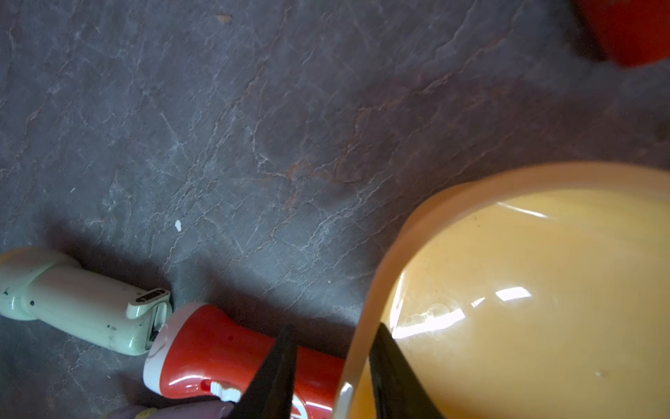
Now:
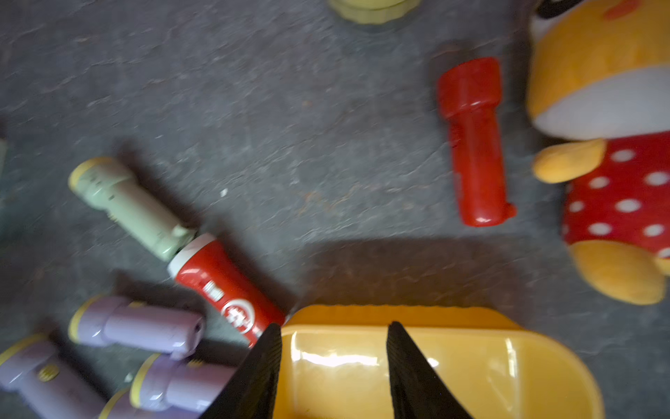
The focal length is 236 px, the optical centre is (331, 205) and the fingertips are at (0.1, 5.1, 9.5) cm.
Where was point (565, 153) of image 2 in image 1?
out of view
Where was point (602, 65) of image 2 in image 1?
out of view
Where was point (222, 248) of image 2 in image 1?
[214, 307]
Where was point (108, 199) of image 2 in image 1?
[31, 306]
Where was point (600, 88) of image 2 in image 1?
out of view
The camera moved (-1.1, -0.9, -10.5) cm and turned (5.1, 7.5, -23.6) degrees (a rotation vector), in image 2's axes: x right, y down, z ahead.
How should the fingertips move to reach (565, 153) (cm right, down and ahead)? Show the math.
Match in image 1: out of view, so can't triangulate
Depth ≈ 16.7 cm
Right of the camera ≈ 16.7 cm
Down from the camera ≈ -3.4 cm
Offset = (right, down, depth) − fingertips = (16.7, -3.4, 16.7) − (0.1, 5.1, 9.5) = (16.6, -8.5, 7.2) cm
Would the fingertips close on that exact spot? no
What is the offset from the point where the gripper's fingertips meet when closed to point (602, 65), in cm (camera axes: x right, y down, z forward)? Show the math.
Match in image 1: out of view, so can't triangulate
Depth ≈ 14.2 cm
Right of the camera ≈ 16.5 cm
Down from the camera ≈ -7.9 cm
Offset = (right, down, depth) − fingertips = (16.5, -7.9, 14.2) − (0.1, 5.1, 9.5) = (16.4, -13.0, 4.7) cm
Would the fingertips close on that exact spot? no
